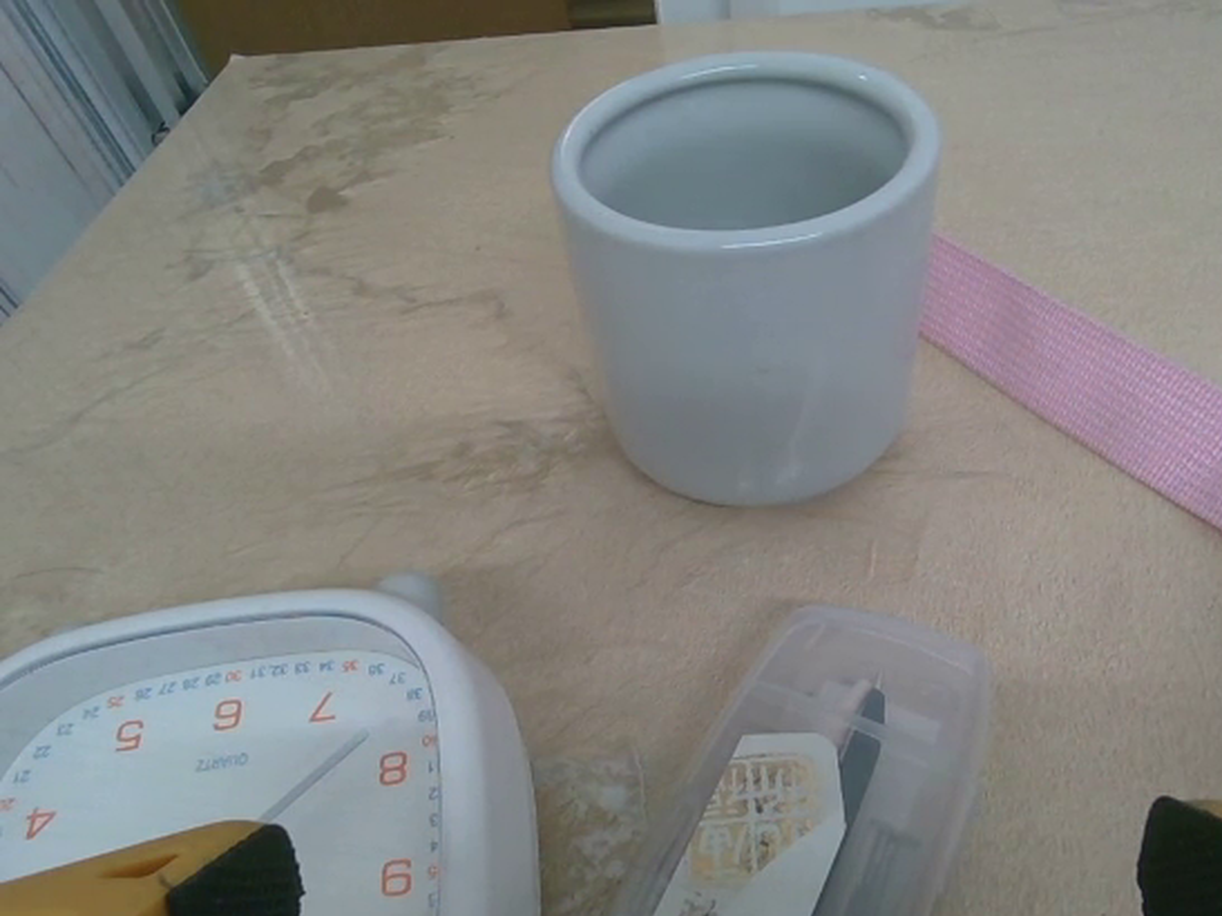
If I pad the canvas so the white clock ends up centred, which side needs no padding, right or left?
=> right
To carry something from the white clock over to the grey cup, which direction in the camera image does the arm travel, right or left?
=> right
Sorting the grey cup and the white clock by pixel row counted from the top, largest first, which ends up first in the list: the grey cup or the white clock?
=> the white clock
